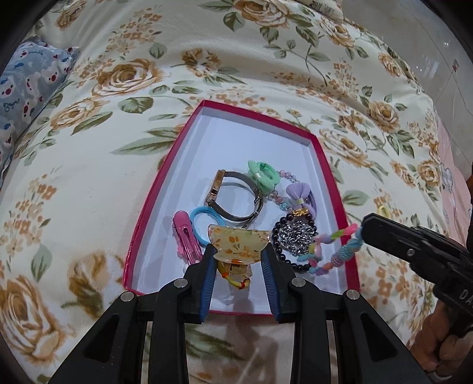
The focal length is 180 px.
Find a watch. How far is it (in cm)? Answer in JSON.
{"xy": [247, 220], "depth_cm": 18.4}
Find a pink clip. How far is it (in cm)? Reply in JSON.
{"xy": [188, 245], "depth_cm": 14.5}
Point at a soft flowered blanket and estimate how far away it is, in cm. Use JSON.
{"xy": [385, 176], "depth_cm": 33.1}
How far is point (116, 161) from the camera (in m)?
0.188
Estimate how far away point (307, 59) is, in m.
0.383
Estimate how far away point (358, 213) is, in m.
0.241
